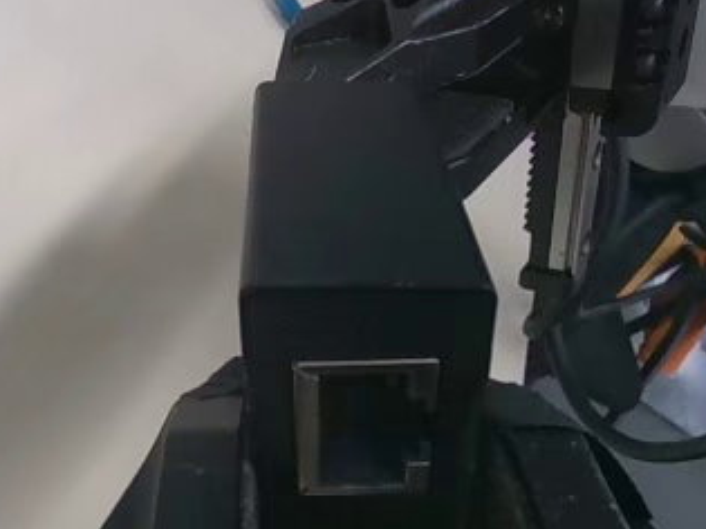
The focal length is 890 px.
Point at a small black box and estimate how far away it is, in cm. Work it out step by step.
Pixel: (368, 294)
Edges: (249, 405), (476, 405)
Span in pixels = 476 − 249 = 227 px
Actual span ≈ 1.8 cm
Depth = focal length × actual span ÷ span in pixels = 890 × 1.8 ÷ 227 = 7.1 cm
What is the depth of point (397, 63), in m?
0.119
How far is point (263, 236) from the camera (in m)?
0.075
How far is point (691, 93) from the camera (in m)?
0.156
